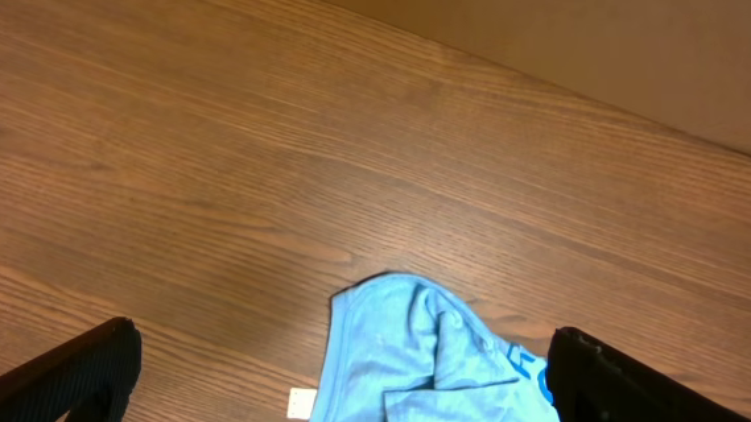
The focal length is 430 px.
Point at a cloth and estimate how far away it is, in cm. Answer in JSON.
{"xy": [421, 369], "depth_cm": 41.2}
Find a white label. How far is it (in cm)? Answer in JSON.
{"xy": [301, 396], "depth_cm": 39.9}
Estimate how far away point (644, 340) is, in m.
0.436
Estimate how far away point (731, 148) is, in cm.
48.3
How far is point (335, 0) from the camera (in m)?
0.468
